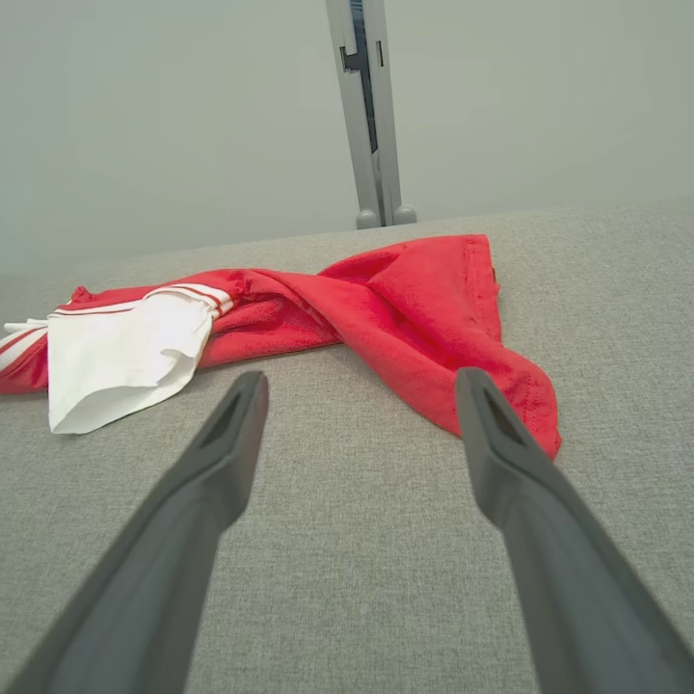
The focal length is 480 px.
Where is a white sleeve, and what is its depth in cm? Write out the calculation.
Location: (123, 353)
Edges: (48, 378), (205, 343)
Span in the image = √((205 - 48)² + (378 - 343)²) = 161 px
Physical span ≈ 11.5 cm
Distance = focal length × physical span / span in the image = 480 × 11.5 / 161 = 34.3 cm
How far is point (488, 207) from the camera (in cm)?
85.7
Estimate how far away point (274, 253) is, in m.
0.508
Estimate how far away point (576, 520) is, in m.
0.070
